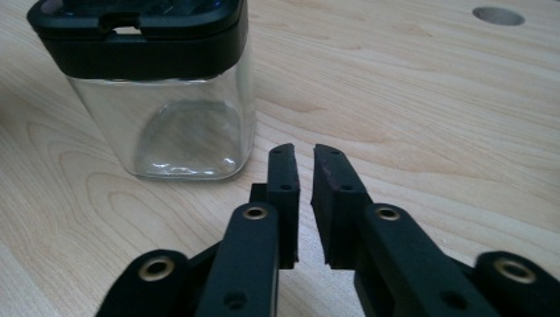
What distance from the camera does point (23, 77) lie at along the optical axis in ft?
0.749

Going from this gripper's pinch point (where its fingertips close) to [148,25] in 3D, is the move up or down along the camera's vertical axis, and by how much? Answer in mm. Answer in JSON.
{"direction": "up", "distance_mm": 49}

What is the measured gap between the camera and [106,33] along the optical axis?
0.095 m

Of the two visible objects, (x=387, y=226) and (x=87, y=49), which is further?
(x=87, y=49)

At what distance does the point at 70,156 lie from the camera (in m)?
0.171

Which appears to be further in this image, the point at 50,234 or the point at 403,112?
the point at 403,112

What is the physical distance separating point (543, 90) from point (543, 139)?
2.41 inches

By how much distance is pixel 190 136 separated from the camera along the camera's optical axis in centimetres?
13.3

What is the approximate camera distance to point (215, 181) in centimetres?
15.8

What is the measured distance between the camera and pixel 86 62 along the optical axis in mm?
100

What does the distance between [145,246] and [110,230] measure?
0.022 metres

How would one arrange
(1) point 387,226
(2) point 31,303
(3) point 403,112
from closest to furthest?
(1) point 387,226, (2) point 31,303, (3) point 403,112

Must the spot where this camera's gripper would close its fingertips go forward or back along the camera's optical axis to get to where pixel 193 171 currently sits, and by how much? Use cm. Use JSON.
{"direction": "forward", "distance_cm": 4.2}

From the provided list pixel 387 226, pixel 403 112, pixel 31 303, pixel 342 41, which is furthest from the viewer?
pixel 342 41

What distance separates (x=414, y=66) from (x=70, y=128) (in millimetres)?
259

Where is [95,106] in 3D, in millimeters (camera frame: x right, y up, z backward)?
(-75, 21, -117)

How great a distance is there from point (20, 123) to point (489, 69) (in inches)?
13.84

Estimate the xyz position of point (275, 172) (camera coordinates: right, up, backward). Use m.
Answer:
(-0.001, -0.004, -0.086)

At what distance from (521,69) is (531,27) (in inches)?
3.68

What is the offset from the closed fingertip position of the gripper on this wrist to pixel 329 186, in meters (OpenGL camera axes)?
(0.005, -0.001, 0.033)

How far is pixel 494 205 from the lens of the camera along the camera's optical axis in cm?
14.7

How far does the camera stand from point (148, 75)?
104mm

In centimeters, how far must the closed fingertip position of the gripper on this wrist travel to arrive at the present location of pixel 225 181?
6.0

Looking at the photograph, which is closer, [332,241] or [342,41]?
[332,241]

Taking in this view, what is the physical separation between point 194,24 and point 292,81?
5.34 inches

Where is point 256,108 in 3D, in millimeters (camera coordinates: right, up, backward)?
(-16, 34, -200)

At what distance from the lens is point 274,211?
7.2 centimetres
